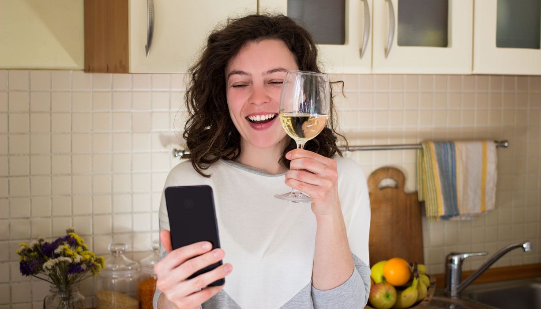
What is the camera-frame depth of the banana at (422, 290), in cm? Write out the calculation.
Edges: (419, 279), (419, 302)
True size across the view: about 7.4 cm
Apparent size = 302 - 279 = 23 px
Focal length: about 540 px
Distance from the camera = focal length * true size / apparent size = 540 * 7.4 / 23 = 173.7 cm
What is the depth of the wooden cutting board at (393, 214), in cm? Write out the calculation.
Edges: (394, 166), (396, 257)
True size across the view: about 34.0 cm
Apparent size = sqrt((396 - 394)^2 + (257 - 166)^2) = 91 px
Distance from the camera = focal length * true size / apparent size = 540 * 34.0 / 91 = 201.8 cm
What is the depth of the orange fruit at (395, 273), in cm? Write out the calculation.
Edges: (397, 257), (397, 286)
True size across the view: about 9.2 cm
Apparent size = 286 - 257 = 29 px
Distance from the camera = focal length * true size / apparent size = 540 * 9.2 / 29 = 171.3 cm
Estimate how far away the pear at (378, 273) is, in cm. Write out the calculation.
Edges: (379, 261), (376, 283)
True size across the view: about 7.5 cm
Apparent size = sqrt((379 - 376)^2 + (283 - 261)^2) = 22 px
Distance from the camera = focal length * true size / apparent size = 540 * 7.5 / 22 = 184.1 cm
